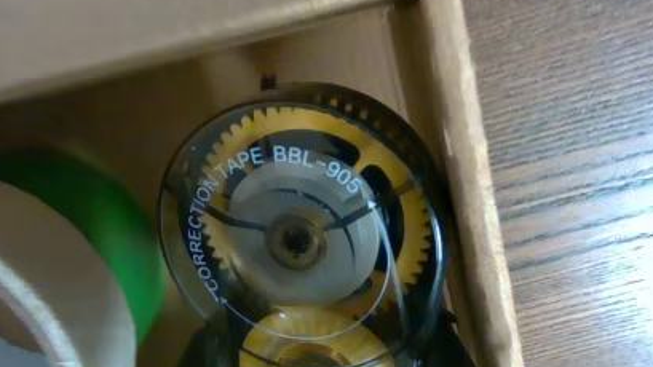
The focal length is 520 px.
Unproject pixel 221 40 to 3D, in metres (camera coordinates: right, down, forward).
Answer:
(-0.015, -0.021, 0.074)

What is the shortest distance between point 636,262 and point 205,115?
155mm

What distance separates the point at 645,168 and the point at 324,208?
137 millimetres

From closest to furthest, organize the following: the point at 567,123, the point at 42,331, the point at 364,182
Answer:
the point at 364,182, the point at 42,331, the point at 567,123

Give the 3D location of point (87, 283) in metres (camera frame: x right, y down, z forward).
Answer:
(-0.057, 0.024, 0.124)

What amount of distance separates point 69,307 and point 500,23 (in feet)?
0.46

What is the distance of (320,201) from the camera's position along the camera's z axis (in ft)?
0.26

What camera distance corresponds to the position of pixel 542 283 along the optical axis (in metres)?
0.18

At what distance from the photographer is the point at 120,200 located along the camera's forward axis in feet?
0.55

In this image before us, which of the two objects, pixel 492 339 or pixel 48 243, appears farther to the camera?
pixel 48 243

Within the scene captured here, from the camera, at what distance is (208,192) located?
84 mm

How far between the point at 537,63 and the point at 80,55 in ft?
0.44

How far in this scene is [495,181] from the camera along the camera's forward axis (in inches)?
6.77

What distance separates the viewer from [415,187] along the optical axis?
79 millimetres

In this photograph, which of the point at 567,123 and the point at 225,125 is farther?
the point at 567,123

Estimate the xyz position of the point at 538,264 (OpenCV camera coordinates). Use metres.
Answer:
(0.073, 0.028, 0.180)

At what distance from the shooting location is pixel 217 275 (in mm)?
85

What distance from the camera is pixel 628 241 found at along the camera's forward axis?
0.18 meters

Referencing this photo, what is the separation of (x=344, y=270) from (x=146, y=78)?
0.12m

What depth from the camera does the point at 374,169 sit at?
79 millimetres

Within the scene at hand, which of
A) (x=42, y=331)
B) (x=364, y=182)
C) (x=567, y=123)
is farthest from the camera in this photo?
(x=567, y=123)

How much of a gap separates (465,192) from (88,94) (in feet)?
0.47

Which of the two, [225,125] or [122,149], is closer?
[225,125]
